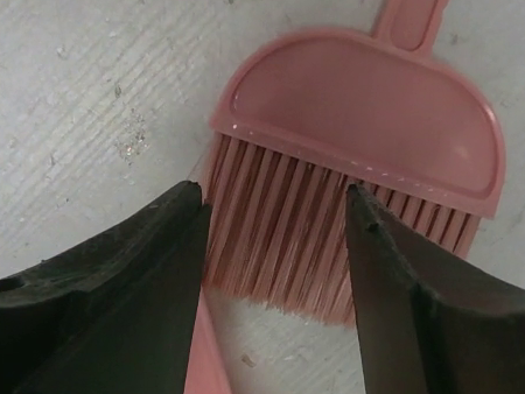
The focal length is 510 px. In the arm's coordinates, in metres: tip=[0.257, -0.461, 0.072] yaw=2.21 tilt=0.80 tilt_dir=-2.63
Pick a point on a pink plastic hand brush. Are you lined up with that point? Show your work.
Pink plastic hand brush: pixel (358, 112)
Where the gripper would land, going straight down: (262, 168)
Error right in the image ≈ 0.038 m
Error up in the image ≈ 0.021 m
Image right, in the arm's axes = (cos(yaw), sin(yaw)) = (cos(2.21), sin(2.21)) = (-0.597, 0.803)
Image up, in the arm's axes = (-sin(yaw), cos(yaw)) = (-0.803, -0.597)
Move = error right × image right + error up × image up = 0.038 × (-0.597, 0.803) + 0.021 × (-0.803, -0.597) = (-0.040, 0.018) m
New position = tip + move = (0.257, -0.461) + (-0.040, 0.018) = (0.217, -0.443) m
Distance to move = √((-0.040)² + 0.018²) = 0.044 m
Lined up (within 0.02 m)? 0.044 ≥ 0.02, so no
